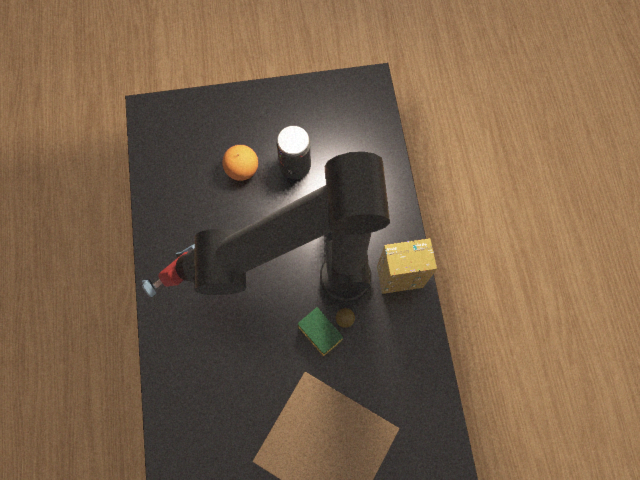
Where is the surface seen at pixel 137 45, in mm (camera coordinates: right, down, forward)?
(-713, -760, 2288)

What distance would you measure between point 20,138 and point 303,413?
64.00 inches

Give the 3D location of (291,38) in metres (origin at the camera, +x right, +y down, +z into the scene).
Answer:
(-0.112, -0.792, 2.302)

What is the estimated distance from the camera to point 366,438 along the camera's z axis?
45.85 inches

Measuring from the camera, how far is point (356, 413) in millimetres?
1179

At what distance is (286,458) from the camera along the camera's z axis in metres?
1.152

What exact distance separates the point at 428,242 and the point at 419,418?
0.381m

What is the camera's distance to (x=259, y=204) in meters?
1.401

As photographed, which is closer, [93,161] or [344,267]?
[344,267]

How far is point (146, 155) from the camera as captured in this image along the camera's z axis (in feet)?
4.722

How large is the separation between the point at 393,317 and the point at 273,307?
0.272 meters

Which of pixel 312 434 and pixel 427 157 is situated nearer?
pixel 312 434

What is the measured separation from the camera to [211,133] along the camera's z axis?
1459mm

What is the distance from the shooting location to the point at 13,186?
2.103 metres

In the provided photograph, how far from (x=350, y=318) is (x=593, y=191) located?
1.286m

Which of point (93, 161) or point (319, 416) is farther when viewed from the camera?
point (93, 161)

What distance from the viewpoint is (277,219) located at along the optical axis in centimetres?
90.7
